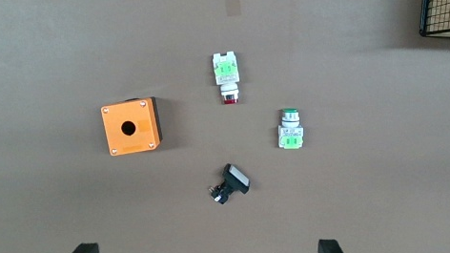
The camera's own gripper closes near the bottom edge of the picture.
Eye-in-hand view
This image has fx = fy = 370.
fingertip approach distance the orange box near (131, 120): 39.2 centimeters
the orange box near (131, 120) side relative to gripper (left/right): left
